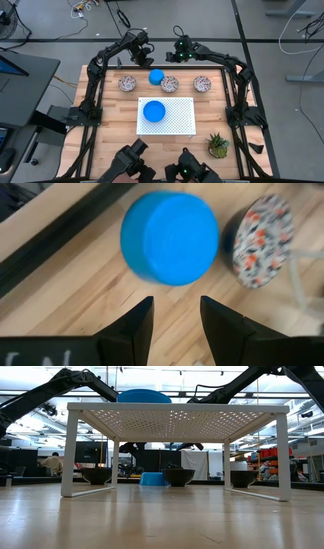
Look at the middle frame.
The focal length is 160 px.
Input: How far into the scene is the upturned blue bowl at (x=170, y=236), counting from the camera? Answer in cm.
Output: 16.0
Input: How far into the scene is the point at (x=235, y=291), counting from the camera? Answer in cm.
Output: 30.0
Input: How far into the scene is the point at (x=166, y=310), counting from the camera? Answer in cm.
Output: 23.8
Input: How far into the scene is the point at (x=36, y=235), counting from the camera? Answer in cm.
Output: 13.2
